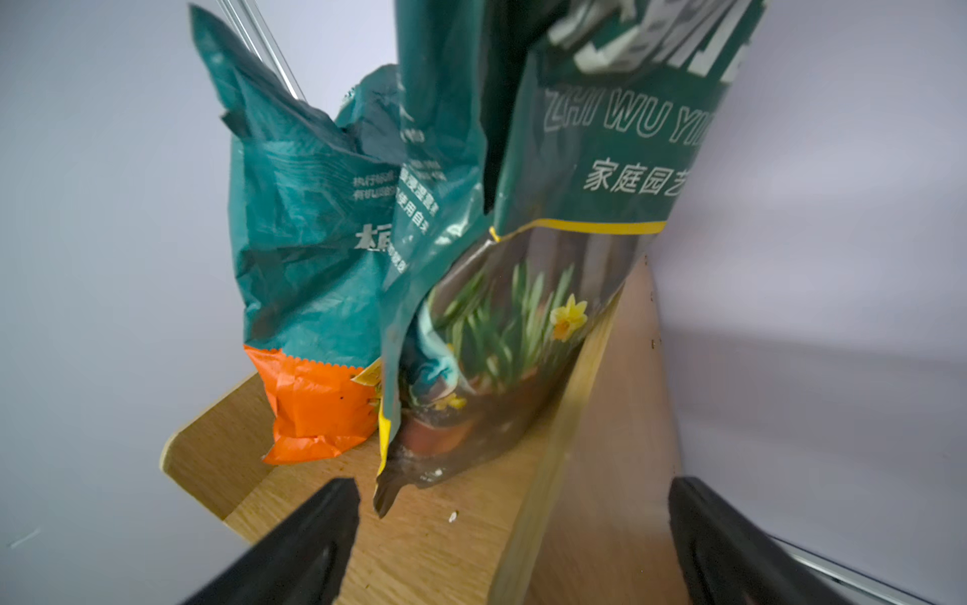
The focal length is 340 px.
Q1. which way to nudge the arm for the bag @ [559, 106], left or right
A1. Looks like right.

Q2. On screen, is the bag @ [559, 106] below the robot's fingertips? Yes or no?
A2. No.

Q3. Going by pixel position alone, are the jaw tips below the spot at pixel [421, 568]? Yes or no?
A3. No.

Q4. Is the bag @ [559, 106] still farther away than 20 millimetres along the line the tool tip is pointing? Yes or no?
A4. Yes.

